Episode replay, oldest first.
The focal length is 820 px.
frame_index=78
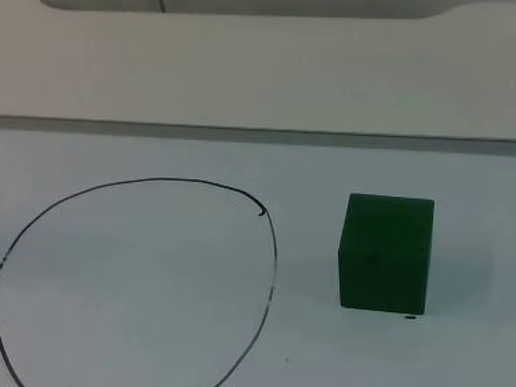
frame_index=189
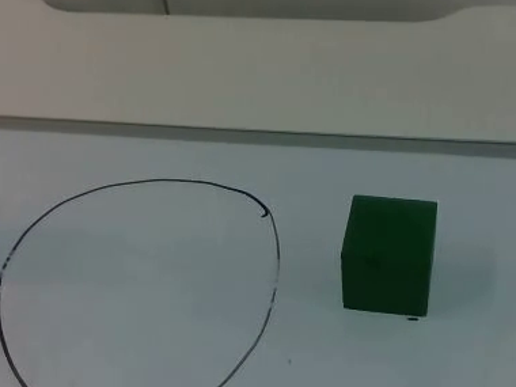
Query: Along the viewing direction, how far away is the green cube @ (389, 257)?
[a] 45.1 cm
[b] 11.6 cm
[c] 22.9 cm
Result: a
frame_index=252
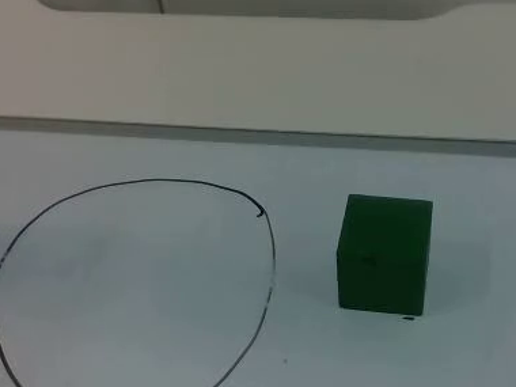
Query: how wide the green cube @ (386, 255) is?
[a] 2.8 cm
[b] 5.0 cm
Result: b
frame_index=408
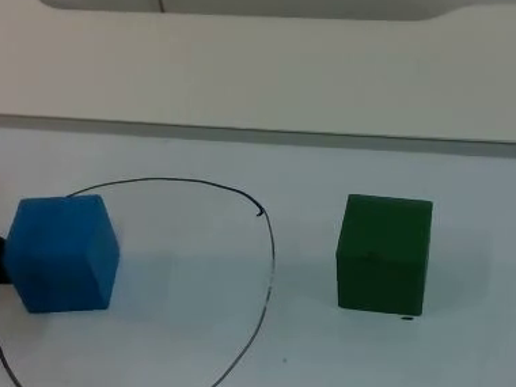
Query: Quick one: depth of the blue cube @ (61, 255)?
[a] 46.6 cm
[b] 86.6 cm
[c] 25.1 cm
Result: a
